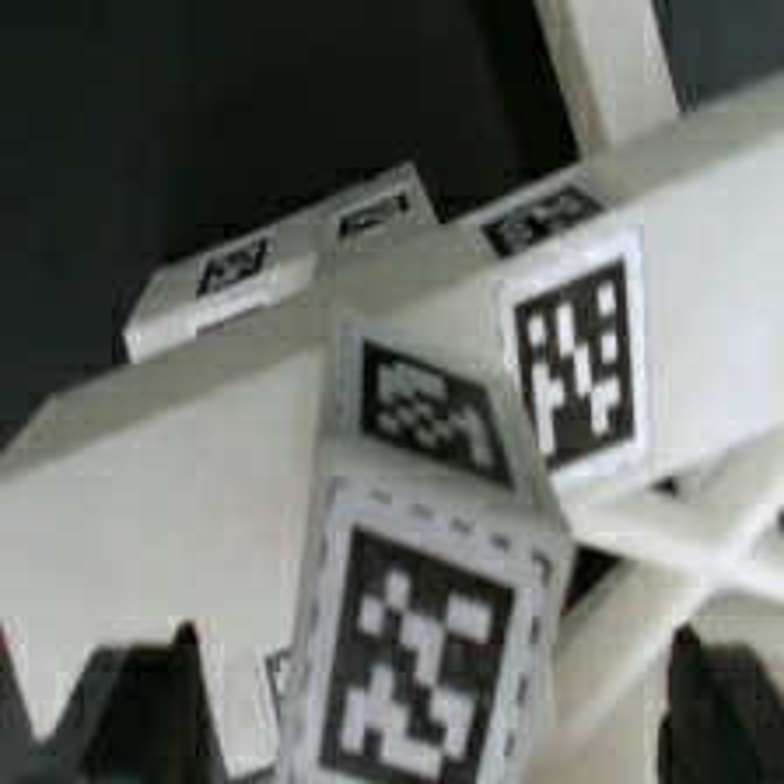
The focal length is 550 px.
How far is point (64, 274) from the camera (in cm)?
19.1
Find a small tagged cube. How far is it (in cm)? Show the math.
Position in the image: (439, 547)
Endpoints: (306, 548), (566, 582)
Size in pixels = √((566 - 306)² + (582 - 548)²) = 262 px
Actual size ≈ 3.0 cm
Depth = focal length × actual size / size in pixels = 550 × 3.0 / 262 = 6.3 cm
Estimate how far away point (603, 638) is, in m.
0.12
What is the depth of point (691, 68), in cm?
19.0
